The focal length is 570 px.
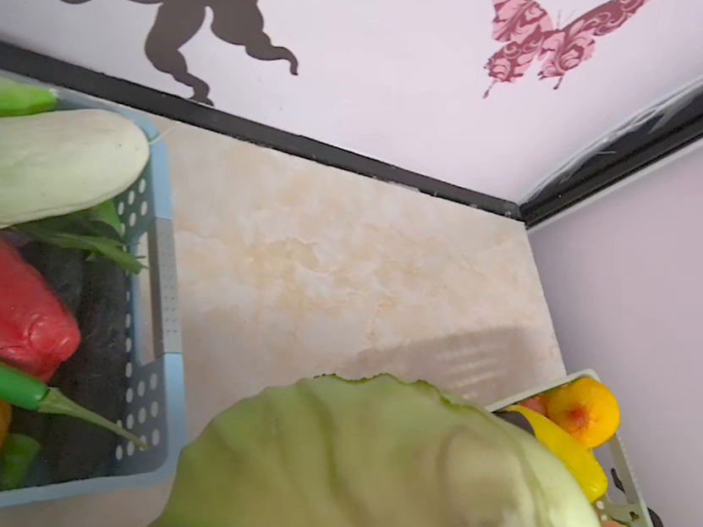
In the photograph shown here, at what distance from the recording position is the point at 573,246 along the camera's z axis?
2.787ft

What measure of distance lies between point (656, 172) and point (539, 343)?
0.271 metres

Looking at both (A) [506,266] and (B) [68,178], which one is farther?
(A) [506,266]

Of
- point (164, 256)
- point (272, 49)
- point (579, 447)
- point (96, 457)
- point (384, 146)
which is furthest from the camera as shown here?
point (384, 146)

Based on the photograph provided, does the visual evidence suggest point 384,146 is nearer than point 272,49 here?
No

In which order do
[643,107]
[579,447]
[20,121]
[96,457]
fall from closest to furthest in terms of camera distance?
[20,121] < [96,457] < [579,447] < [643,107]

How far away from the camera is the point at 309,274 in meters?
0.526

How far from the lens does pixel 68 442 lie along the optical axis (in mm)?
310

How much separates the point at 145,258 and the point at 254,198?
15.3 cm

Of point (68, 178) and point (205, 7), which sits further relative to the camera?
point (205, 7)

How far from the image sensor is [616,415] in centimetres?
59.3

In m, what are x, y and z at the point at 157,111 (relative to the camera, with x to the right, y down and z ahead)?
(-0.167, -0.122, 0.502)

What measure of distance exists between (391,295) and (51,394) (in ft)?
1.226

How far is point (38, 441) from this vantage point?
311 millimetres

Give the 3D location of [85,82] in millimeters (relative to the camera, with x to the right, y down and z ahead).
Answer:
(-210, -132, 461)

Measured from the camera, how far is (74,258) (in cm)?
33.8

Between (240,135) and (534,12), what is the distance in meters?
0.304

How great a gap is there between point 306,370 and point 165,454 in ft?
0.643

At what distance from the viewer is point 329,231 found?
0.564 metres

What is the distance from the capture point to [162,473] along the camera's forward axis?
0.293m

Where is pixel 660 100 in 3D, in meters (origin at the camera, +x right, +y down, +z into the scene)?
(0.404, -0.197, 0.747)

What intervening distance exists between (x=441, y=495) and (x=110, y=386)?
28.7 cm

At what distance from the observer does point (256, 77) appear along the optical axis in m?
0.541
